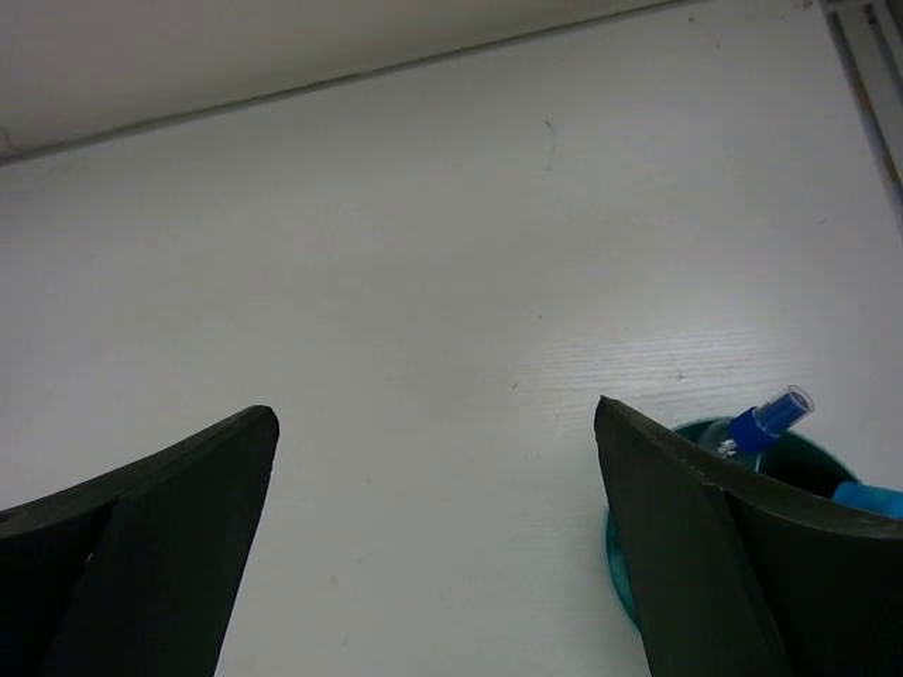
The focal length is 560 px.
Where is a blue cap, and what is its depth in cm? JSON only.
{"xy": [773, 416], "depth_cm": 29.4}
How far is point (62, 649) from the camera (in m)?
0.070
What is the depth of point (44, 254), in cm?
68.6
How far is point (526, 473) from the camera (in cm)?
44.0
